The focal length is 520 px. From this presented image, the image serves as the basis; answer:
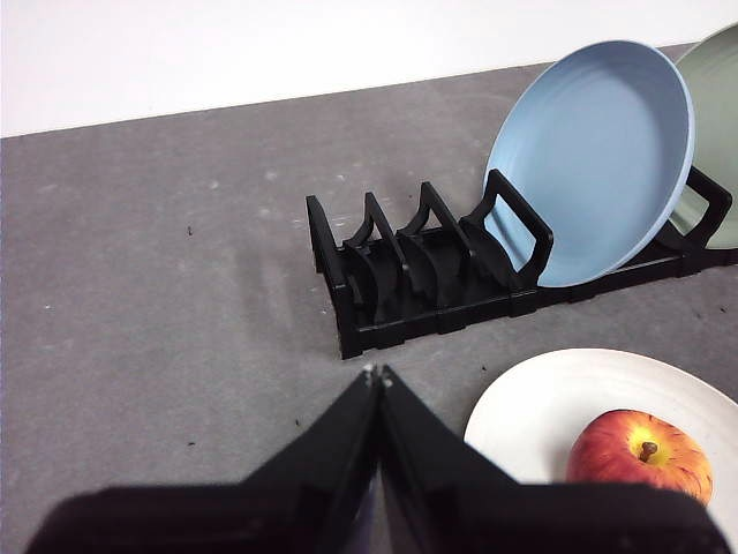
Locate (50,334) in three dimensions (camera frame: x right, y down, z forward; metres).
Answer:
(-0.271, 0.047, 0.436)

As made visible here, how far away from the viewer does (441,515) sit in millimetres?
64

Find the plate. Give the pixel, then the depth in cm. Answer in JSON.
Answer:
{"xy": [555, 398], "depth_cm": 37.2}

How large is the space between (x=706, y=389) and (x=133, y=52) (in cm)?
70.4

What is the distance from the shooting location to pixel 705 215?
1.503ft

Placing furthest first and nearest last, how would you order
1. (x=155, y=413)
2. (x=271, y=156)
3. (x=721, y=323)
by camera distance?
(x=271, y=156), (x=721, y=323), (x=155, y=413)

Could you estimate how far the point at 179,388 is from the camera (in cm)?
39.4

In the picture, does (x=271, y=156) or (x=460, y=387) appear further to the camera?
(x=271, y=156)

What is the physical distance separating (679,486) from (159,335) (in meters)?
0.376

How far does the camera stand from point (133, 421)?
37.5cm

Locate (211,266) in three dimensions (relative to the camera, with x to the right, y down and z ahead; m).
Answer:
(-0.157, -0.011, 0.494)

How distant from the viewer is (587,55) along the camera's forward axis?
1.412ft

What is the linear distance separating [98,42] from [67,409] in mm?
473

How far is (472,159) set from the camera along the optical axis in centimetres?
62.2

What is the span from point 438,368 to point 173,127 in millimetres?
506

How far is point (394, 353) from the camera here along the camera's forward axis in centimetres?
41.5

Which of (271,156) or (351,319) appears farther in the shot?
(271,156)

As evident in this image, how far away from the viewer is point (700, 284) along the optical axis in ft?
1.525
